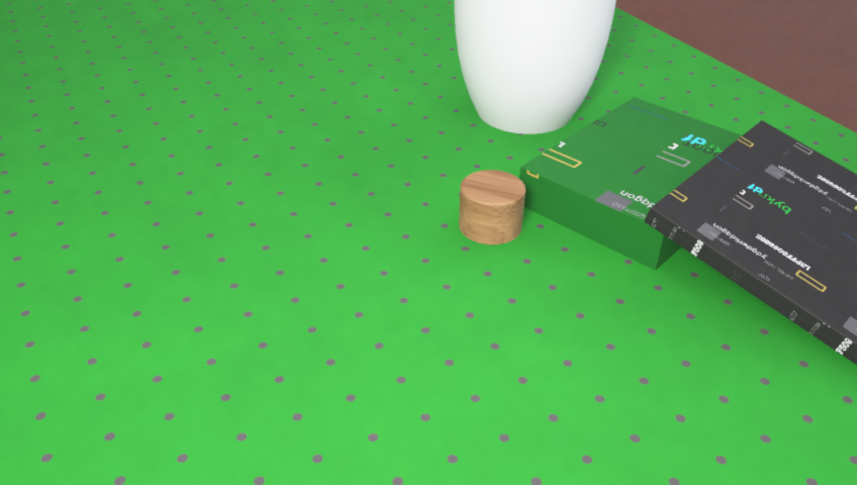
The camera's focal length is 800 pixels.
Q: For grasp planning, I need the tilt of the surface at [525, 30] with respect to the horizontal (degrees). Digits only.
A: 88
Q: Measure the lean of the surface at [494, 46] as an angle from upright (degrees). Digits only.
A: 5
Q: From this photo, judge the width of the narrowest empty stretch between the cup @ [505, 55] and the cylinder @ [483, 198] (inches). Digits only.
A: 2.9
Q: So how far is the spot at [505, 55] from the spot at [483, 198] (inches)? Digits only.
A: 4.1
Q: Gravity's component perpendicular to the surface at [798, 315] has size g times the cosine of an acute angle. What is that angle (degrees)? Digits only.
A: 90
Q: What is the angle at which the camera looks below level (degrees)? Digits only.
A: 36
